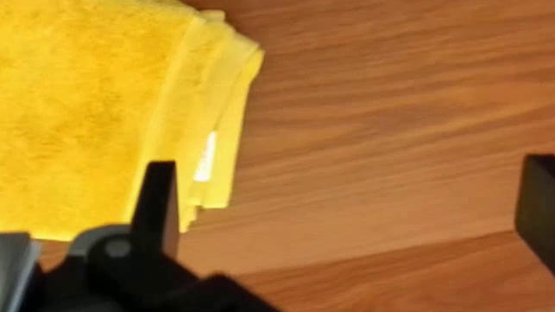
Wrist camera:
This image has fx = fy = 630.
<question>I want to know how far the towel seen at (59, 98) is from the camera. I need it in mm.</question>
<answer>376</answer>
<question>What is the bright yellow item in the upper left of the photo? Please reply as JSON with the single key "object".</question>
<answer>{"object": "folded towel"}</answer>
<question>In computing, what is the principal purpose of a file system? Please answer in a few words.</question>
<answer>Organising and storing files.</answer>
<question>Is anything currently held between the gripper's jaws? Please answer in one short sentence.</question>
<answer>The gripper's jaws are open and hold nothing between them.</answer>
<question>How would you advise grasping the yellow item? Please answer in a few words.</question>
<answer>Pinch the folded edge gently.</answer>
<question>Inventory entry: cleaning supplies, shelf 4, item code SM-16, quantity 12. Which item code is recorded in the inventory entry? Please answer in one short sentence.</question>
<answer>The recorded item code is SM-16.</answer>
